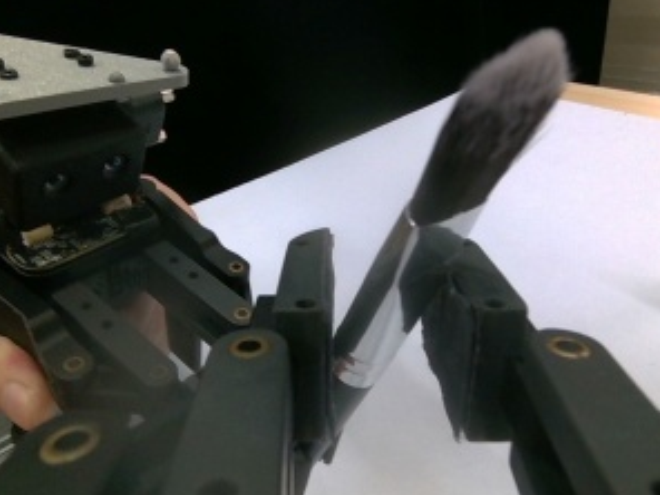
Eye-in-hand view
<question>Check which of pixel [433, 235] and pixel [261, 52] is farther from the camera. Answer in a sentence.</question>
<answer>Depth comparison of pixel [433, 235] and pixel [261, 52]: the farther is pixel [261, 52].</answer>
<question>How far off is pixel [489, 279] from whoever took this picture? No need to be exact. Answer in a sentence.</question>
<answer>Pixel [489, 279] appears at a camera distance of 81 mm.</answer>
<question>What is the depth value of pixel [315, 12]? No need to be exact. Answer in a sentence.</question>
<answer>The depth of pixel [315, 12] is 811 mm.</answer>
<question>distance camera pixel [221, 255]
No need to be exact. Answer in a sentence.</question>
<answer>From where the picture was taken, pixel [221, 255] is about 171 mm away.</answer>
